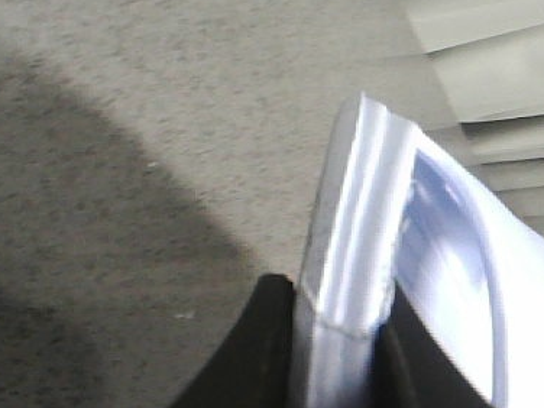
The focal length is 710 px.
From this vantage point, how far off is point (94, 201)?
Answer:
257 millimeters
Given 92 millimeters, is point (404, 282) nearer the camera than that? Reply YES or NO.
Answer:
NO
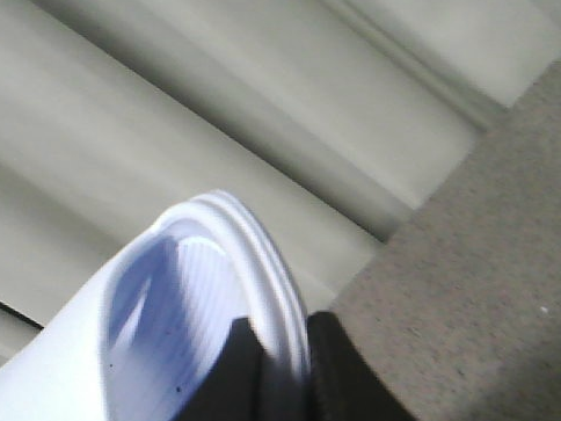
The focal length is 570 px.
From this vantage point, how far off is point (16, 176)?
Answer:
535 millimeters
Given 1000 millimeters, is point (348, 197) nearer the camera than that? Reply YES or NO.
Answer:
YES
